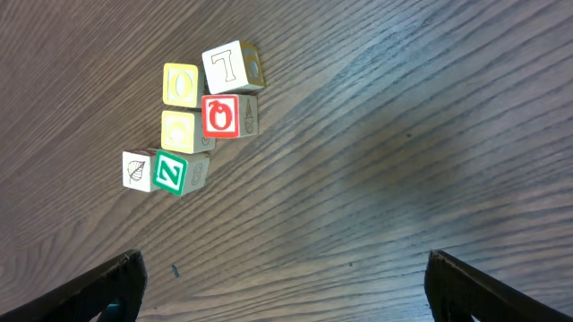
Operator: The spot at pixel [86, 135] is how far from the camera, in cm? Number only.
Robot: 29.3
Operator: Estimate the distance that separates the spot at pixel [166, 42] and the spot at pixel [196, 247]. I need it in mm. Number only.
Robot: 181
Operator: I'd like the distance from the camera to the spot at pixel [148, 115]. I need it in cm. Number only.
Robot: 26.1
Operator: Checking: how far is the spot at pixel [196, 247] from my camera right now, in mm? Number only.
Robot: 266
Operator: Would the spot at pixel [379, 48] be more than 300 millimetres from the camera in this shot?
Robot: no
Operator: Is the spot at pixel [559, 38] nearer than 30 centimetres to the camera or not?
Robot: yes
